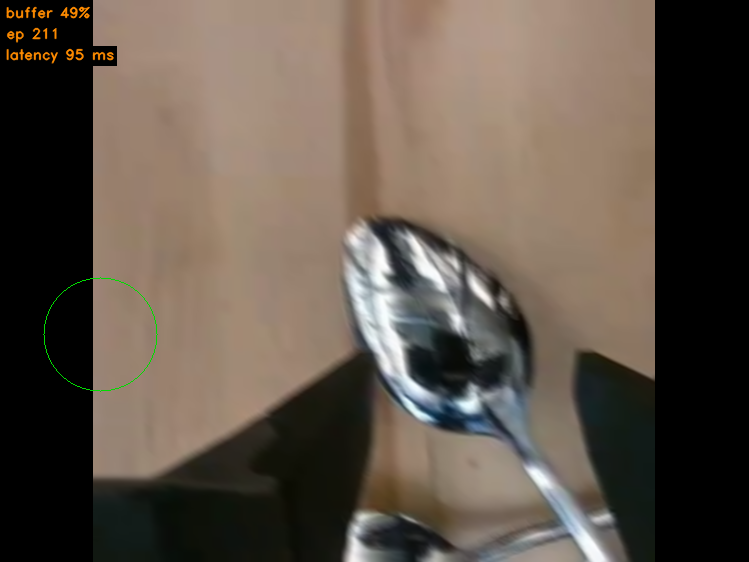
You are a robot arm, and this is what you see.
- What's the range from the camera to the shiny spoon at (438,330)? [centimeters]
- Close to 12.8 cm.
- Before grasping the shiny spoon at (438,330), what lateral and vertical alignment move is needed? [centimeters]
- Shift it 0.9 cm left and 0.1 cm up.
